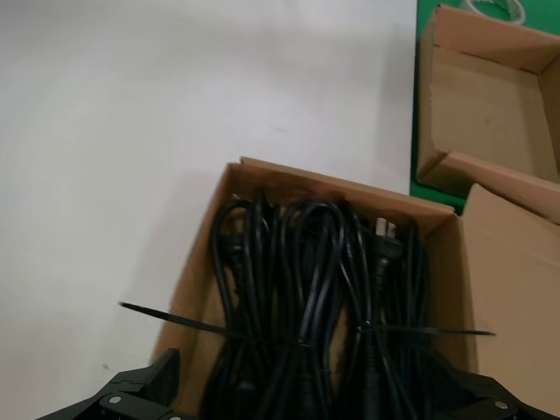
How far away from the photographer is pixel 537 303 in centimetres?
27.7

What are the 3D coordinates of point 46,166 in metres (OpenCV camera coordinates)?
(-0.207, -0.040, 0.299)

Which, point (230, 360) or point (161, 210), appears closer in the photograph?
point (230, 360)

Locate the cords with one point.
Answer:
[305, 325]

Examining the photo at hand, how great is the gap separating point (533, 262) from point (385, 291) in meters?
0.145

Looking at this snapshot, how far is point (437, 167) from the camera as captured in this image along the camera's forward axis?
321mm

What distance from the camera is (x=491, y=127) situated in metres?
0.408

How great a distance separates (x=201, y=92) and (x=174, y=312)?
241 millimetres

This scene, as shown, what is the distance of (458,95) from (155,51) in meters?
0.364

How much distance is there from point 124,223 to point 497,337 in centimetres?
30.0

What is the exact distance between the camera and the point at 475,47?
452 millimetres

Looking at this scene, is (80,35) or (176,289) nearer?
(176,289)

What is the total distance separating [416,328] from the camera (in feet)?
0.793

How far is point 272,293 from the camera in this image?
24.6 centimetres

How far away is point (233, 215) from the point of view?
0.282m

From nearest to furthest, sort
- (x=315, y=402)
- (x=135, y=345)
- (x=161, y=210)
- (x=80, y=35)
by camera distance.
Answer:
(x=315, y=402), (x=135, y=345), (x=161, y=210), (x=80, y=35)

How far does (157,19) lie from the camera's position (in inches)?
15.78

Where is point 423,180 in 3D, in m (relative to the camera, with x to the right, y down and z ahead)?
(0.142, -0.032, 0.343)
